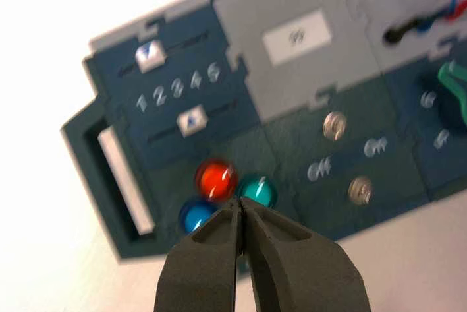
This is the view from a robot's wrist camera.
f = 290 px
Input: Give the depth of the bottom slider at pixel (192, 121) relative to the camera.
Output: About 21.3 cm from the camera.
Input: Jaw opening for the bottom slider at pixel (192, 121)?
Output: Approximately 2.2 cm.
